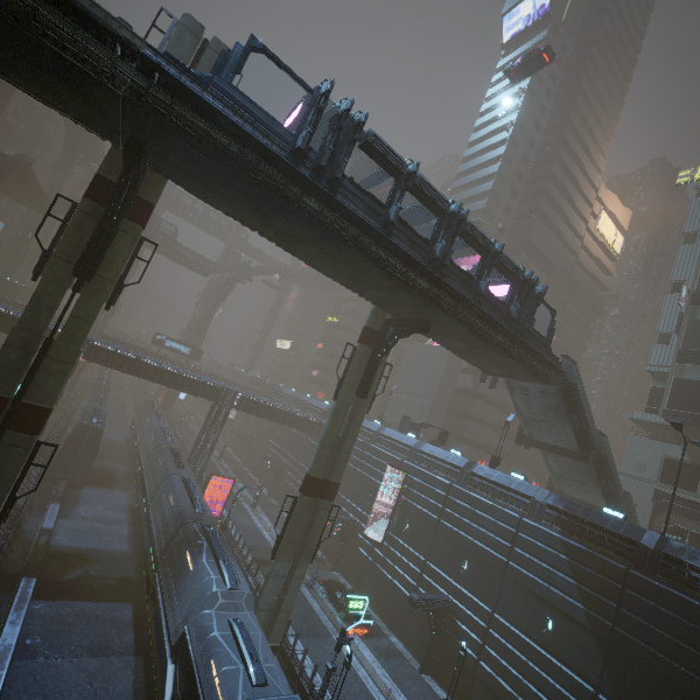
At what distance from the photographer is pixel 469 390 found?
4943cm

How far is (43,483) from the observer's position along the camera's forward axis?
31905mm

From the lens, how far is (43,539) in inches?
953

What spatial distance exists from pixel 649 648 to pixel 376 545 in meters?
19.6

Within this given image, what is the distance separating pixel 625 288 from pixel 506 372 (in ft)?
243

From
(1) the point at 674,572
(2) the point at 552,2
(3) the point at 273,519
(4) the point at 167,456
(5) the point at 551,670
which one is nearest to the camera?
(1) the point at 674,572

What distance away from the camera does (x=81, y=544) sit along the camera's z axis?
26405 millimetres

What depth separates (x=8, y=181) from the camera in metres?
51.0

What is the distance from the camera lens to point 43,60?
35.3ft

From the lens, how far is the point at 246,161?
1242 cm

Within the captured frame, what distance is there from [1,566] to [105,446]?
30476 mm

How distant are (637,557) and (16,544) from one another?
35650 mm

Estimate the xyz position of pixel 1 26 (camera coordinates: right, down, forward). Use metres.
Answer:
(-9.04, -8.41, 10.06)

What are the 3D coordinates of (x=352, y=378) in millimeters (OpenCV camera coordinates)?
(203, 1654, 21430)

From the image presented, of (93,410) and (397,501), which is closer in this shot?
(397,501)

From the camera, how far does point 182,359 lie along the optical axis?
6720 centimetres

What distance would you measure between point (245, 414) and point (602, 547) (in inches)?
2380

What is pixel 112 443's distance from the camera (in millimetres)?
50531

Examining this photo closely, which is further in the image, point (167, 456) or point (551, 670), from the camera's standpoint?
point (167, 456)

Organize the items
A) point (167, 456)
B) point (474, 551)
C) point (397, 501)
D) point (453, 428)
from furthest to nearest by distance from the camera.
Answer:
point (453, 428)
point (167, 456)
point (397, 501)
point (474, 551)

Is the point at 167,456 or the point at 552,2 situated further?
the point at 552,2

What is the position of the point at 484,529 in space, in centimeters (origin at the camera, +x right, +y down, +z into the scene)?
(937, 1241, 2545)

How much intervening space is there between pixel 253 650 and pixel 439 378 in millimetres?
39845
